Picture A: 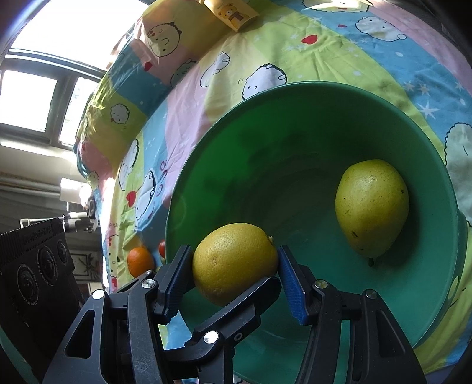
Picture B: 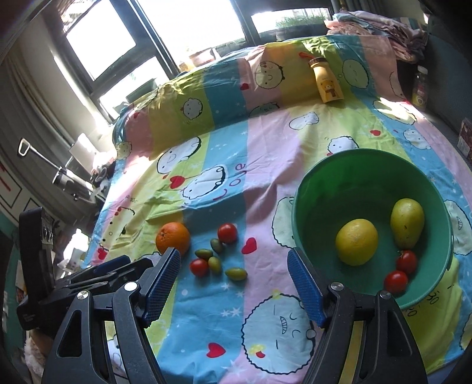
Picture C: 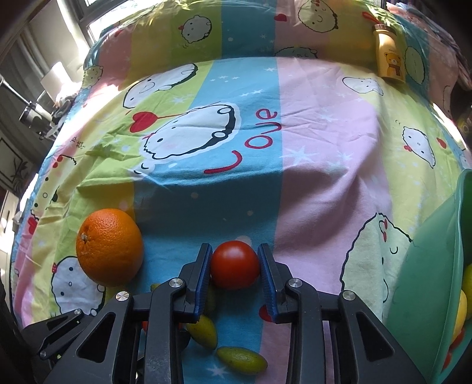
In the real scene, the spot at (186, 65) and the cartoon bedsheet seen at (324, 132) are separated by 13 inches, point to point.
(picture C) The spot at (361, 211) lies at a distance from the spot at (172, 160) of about 6 inches.
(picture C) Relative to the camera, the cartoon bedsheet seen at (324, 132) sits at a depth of 6 inches.
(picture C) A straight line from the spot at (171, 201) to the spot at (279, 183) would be 3 inches long.
